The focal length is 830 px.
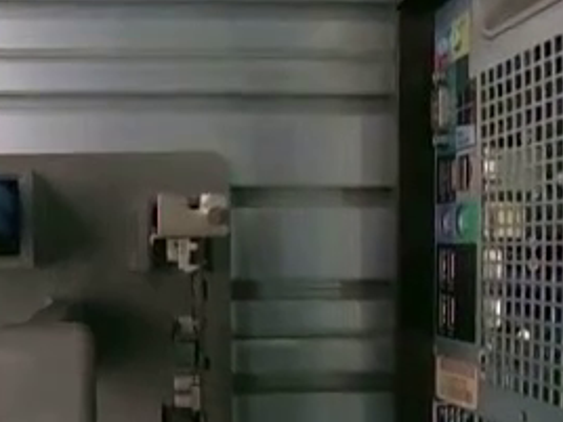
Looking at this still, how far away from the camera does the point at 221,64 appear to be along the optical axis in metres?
0.359

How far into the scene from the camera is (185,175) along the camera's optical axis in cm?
34.7

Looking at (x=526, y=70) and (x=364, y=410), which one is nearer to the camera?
(x=526, y=70)

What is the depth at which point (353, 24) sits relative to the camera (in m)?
0.371

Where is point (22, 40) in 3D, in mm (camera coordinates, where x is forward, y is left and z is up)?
(343, 109, 72)

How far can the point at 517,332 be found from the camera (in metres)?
0.289

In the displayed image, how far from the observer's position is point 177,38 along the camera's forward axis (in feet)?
1.168

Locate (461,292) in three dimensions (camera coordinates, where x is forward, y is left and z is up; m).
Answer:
(0.331, -0.067, -0.032)

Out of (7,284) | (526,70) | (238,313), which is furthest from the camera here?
(238,313)

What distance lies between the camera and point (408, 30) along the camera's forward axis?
35.8 cm

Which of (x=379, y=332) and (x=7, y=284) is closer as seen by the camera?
(x=7, y=284)

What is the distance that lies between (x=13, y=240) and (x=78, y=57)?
3.65 inches

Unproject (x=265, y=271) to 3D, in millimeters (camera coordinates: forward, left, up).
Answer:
(357, 7, -26)

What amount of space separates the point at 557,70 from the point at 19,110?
0.204m

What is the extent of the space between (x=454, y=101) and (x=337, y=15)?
0.067m

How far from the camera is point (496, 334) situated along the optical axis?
301 mm

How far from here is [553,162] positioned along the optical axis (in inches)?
10.56

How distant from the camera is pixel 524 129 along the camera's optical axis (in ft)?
0.939

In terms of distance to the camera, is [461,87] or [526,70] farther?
[461,87]

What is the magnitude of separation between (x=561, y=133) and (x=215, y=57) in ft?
0.490

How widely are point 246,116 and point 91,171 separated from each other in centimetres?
7.0

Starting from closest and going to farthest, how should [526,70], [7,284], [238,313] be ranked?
[526,70], [7,284], [238,313]

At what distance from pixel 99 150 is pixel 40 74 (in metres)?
0.040
